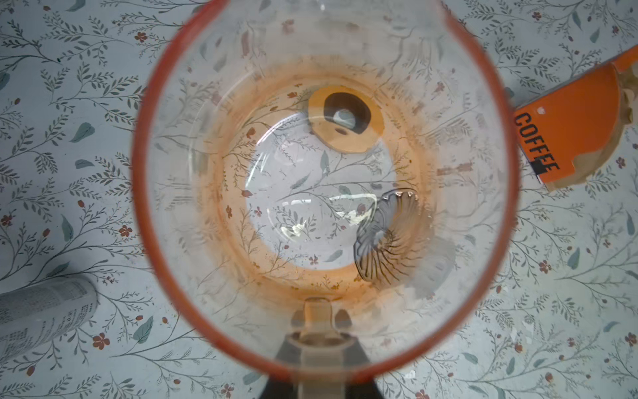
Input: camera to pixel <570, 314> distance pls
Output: 329 millimeters
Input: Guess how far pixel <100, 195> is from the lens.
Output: 291 millimeters
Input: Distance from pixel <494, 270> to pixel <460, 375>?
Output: 143 millimeters
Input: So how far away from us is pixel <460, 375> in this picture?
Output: 309 millimeters
